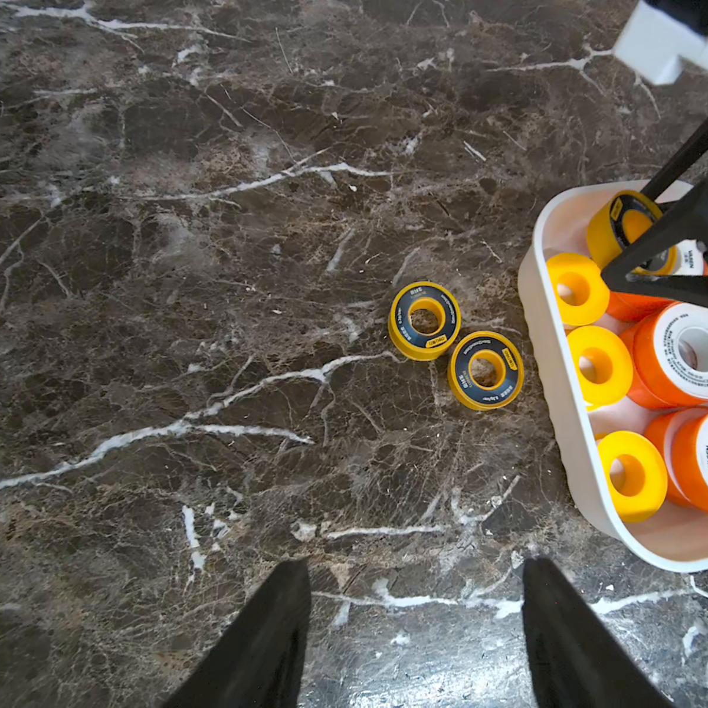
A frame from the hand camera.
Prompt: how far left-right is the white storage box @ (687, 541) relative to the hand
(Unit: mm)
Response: right: 182 millimetres

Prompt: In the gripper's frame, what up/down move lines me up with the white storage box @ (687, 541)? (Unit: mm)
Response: down: 136 millimetres

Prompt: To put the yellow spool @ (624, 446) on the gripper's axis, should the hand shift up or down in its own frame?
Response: down

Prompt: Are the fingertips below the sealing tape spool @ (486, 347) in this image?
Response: yes

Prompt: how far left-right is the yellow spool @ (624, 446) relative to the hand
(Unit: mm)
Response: right: 152 millimetres

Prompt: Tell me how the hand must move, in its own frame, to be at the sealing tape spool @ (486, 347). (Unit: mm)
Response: right: 56 millimetres, then down: 46 millimetres, then forward: 210 millimetres

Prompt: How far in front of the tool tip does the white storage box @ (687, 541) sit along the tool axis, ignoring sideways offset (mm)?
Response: 120 millimetres

